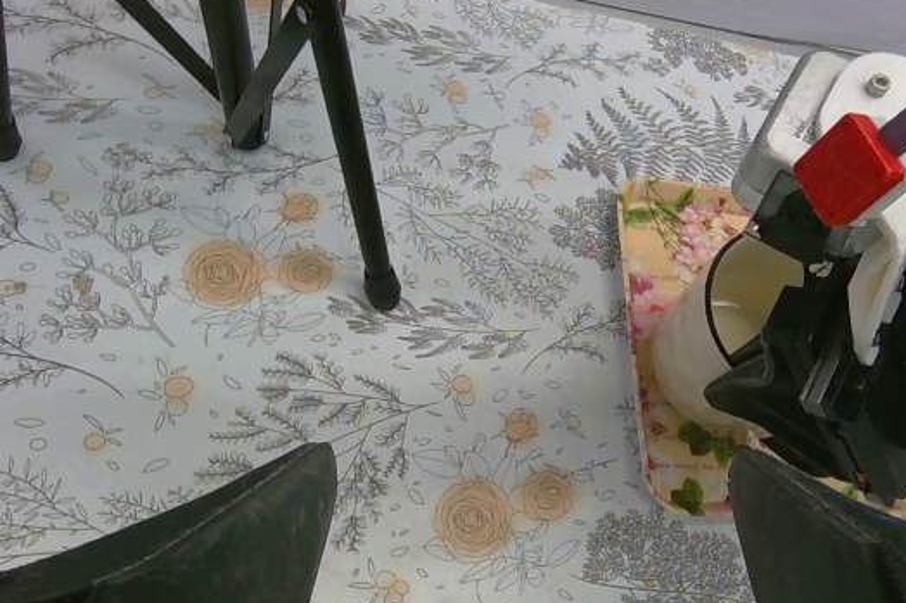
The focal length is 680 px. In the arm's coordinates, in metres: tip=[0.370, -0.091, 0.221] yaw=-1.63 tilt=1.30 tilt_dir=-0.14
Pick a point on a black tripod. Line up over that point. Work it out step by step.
Black tripod: pixel (229, 28)
Spot straight below the gripper: (421, 579)
Gap right in the image: about -0.115 m
Gap up in the image: about 0.221 m
Image right, in the arm's axes = (cos(yaw), sin(yaw)) = (cos(-1.63), sin(-1.63)) = (-0.059, -0.998)
Image up, in the arm's axes = (-sin(yaw), cos(yaw)) = (0.998, -0.059)
Move = gap right * image right + gap up * image up = -0.115 * (-0.059, -0.998) + 0.221 * (0.998, -0.059) = (0.227, 0.102) m
New position = tip + move = (0.370, -0.091) + (0.227, 0.102) = (0.597, 0.011) m
Length of the move = sqrt(0.227^2 + 0.102^2) = 0.249 m
Lined up before the move (within 0.02 m)? 0.249 >= 0.02, so no
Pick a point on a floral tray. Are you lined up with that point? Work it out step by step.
Floral tray: pixel (675, 223)
Spot straight below the gripper: (421, 579)
Gap right in the image: about 0.143 m
Gap up in the image: about 0.226 m
Image right, in the arm's axes = (cos(yaw), sin(yaw)) = (cos(-1.63), sin(-1.63)) = (-0.059, -0.998)
Image up, in the arm's axes = (-sin(yaw), cos(yaw)) = (0.998, -0.059)
Move = gap right * image right + gap up * image up = 0.143 * (-0.059, -0.998) + 0.226 * (0.998, -0.059) = (0.217, -0.156) m
New position = tip + move = (0.370, -0.091) + (0.217, -0.156) = (0.587, -0.247) m
Length of the move = sqrt(0.217^2 + (-0.156)^2) = 0.267 m
Lined up (within 0.02 m)? 0.267 >= 0.02, so no
